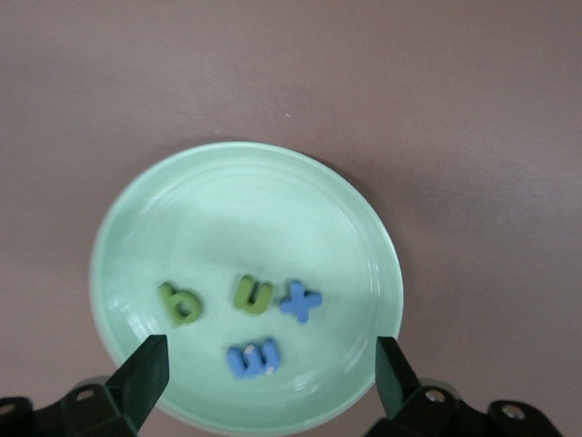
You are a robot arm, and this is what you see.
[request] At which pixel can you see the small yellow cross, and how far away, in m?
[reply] not in this picture
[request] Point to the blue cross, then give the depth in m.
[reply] (300,302), 0.24 m
